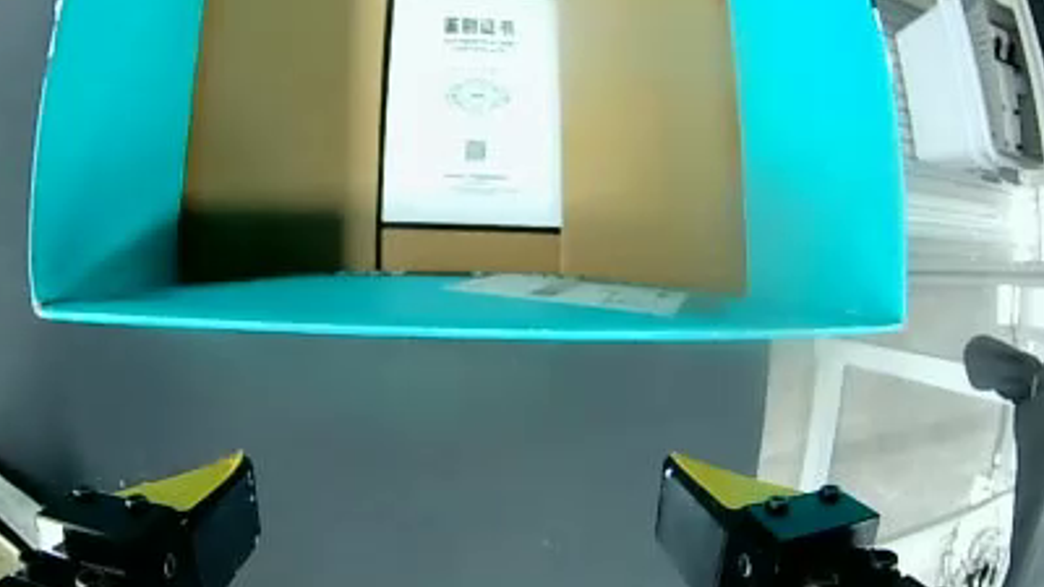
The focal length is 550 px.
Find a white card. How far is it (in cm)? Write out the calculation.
Position in the image: (465, 113)
Edge pixels: (384, 110), (559, 110)
Size in pixels = 559 − 384 = 175 px
Real size ≈ 11.4 cm
Distance = focal length × real size ÷ size in pixels = 550 × 11.4 ÷ 175 = 35.8 cm
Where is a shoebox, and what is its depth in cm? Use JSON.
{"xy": [123, 76], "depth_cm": 25.1}
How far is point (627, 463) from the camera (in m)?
0.35
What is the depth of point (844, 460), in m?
0.40
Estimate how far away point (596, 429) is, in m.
0.35
